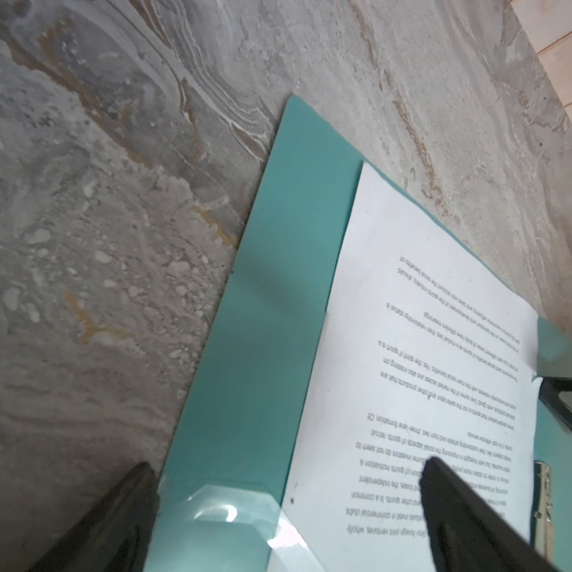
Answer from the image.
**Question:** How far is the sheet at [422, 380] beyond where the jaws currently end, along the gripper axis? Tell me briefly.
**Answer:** About 0.074 meters.

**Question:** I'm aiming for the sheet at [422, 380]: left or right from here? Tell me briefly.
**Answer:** Right for the sheet at [422, 380].

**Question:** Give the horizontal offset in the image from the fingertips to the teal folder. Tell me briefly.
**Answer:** Close to 0.017 meters to the left.

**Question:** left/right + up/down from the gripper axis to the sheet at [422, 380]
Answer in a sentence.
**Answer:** Move the gripper 0.075 meters to the right and 0.029 meters down.

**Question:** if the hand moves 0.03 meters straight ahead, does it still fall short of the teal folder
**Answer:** nope

